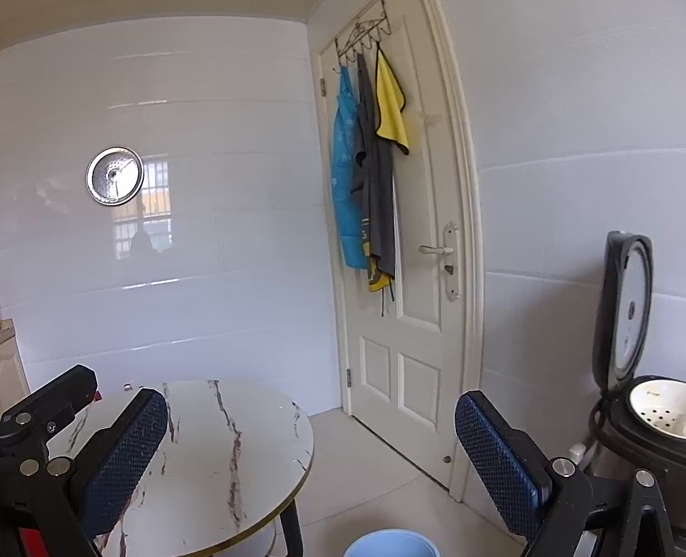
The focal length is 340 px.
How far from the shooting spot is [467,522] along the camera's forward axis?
0.894 m

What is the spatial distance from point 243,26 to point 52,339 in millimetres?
1788

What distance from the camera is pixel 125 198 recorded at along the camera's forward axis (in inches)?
48.15

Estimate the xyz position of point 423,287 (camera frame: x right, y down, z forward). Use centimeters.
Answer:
(26.8, 2.9, 113.2)

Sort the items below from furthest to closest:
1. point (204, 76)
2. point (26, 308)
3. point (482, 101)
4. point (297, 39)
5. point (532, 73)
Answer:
1. point (297, 39)
2. point (204, 76)
3. point (26, 308)
4. point (482, 101)
5. point (532, 73)

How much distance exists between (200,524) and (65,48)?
6.369ft

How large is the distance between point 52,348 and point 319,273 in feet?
4.384

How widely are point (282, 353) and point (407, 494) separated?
887mm

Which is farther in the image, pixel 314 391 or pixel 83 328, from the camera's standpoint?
pixel 314 391

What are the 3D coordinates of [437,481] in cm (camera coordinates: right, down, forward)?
(38.5, 77.5, 113.4)

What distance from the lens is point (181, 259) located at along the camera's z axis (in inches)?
54.12

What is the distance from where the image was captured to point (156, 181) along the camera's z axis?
1288mm

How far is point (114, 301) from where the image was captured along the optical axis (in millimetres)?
1236

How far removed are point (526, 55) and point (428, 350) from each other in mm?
949

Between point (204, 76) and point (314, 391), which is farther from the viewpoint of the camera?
point (314, 391)

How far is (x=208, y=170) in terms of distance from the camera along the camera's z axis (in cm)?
139.4

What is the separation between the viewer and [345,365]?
1712 mm

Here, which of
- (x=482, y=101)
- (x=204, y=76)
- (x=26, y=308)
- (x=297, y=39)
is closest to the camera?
(x=482, y=101)

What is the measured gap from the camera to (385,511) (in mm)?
1010

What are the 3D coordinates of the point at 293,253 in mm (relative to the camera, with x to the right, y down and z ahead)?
(-233, -121, 1619)

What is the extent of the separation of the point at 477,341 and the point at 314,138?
4.063 ft

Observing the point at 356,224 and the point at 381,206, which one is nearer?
the point at 381,206

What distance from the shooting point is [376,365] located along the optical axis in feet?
4.779
